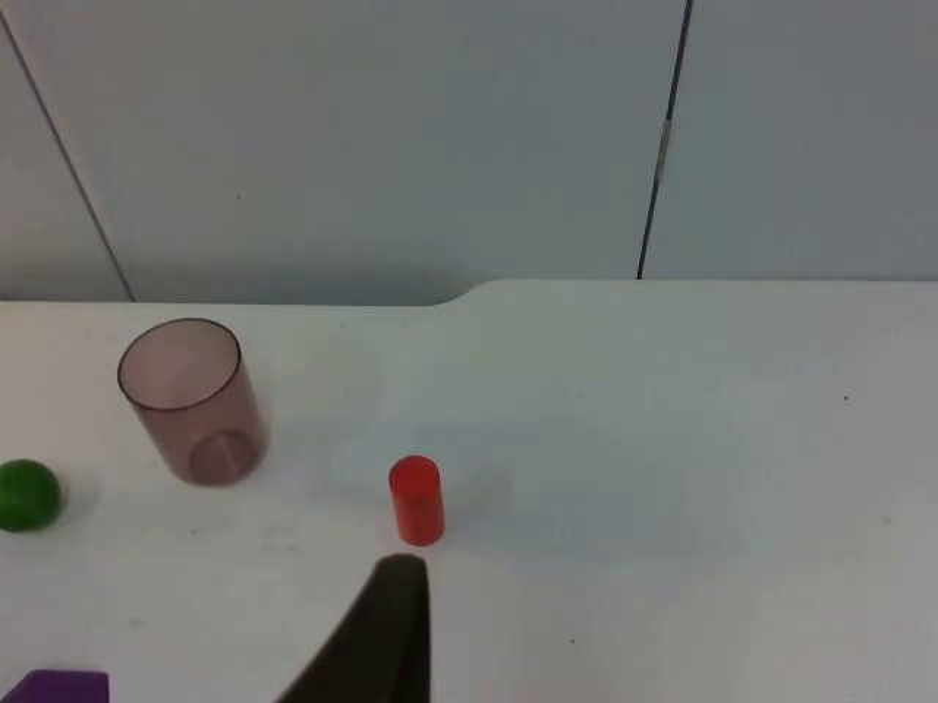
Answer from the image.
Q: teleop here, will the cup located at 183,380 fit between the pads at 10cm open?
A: Yes
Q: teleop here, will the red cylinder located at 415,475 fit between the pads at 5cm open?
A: Yes
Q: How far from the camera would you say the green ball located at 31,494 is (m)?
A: 0.542
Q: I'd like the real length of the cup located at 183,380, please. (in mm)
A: 109
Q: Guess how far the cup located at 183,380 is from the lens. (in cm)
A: 55.9
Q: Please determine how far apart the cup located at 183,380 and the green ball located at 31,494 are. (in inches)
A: 4.4
